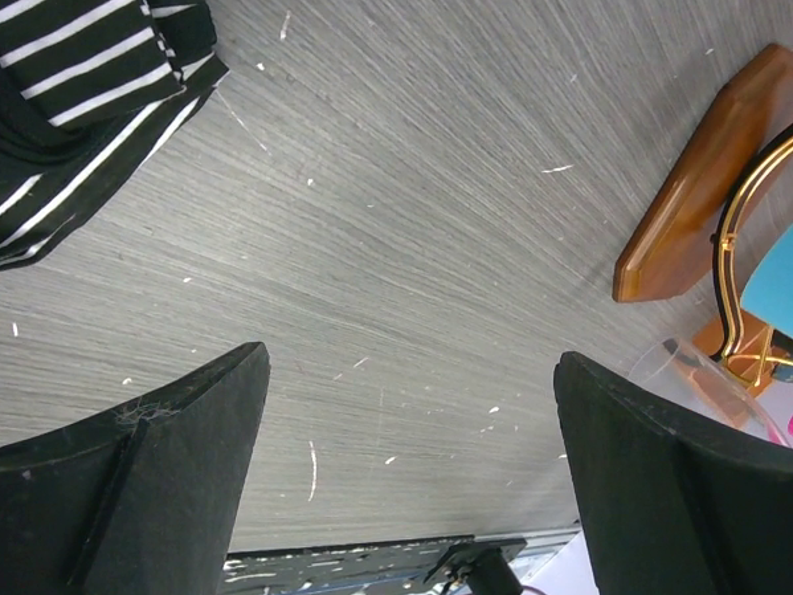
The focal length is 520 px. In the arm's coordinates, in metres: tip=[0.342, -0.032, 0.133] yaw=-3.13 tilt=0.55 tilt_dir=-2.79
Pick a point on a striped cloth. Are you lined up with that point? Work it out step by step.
Striped cloth: at (74, 93)
Spot straight below the gripper: (273, 175)
Gap right in the picture ≈ -0.060 m
Gap up in the picture ≈ 0.056 m
Picture right, in the arm's axes = (cos(yaw), sin(yaw)) = (cos(-3.13), sin(-3.13)) = (-1.000, -0.012)
Picture up, in the arm's axes = (-sin(yaw), cos(yaw)) = (0.012, -1.000)
Move = gap right * picture right + gap up * picture up = -0.060 * (-1.000, -0.012) + 0.056 * (0.012, -1.000) = (0.061, -0.055) m
New position = tip + move = (0.342, -0.032) + (0.061, -0.055) = (0.403, -0.087) m
Distance to move = sqrt(0.061^2 + (-0.055)^2) = 0.082 m
Lined up (within 0.02 m)? 0.082 >= 0.02, so no
